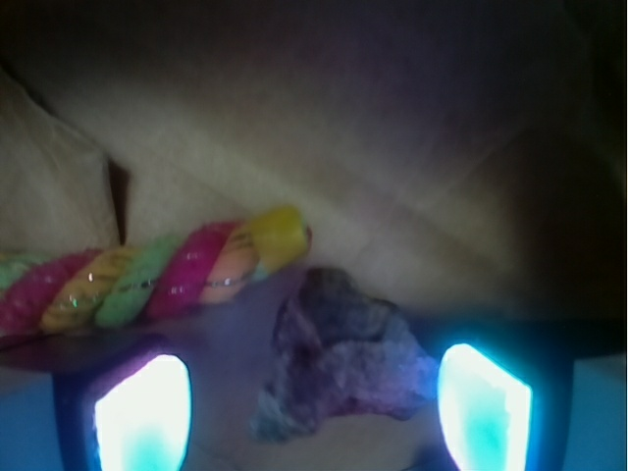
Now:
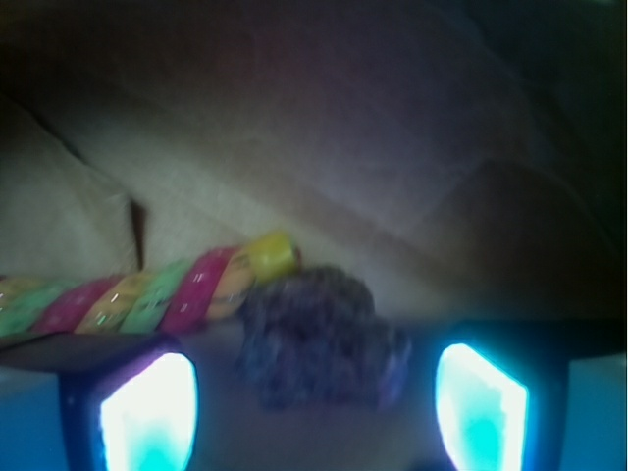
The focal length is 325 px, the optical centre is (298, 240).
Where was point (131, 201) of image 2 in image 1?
[110, 162]
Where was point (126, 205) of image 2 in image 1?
[103, 167]
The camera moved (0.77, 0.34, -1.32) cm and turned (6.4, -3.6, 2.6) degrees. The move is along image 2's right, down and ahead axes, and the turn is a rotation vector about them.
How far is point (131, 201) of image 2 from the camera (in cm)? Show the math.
Same point in image 1: (110, 162)
Lens distortion: small
With the camera's turn undone = (110, 162) rotated by (-6.4, 3.6, -2.6) degrees = (137, 209)
Shift in y = 209 - 201 = 8 px, too small to triangulate
Estimated depth ≈ 9.1 cm
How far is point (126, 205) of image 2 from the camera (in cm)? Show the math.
Same point in image 1: (103, 167)
Lens distortion: too large to triangulate
Estimated depth ≈ 9.0 cm
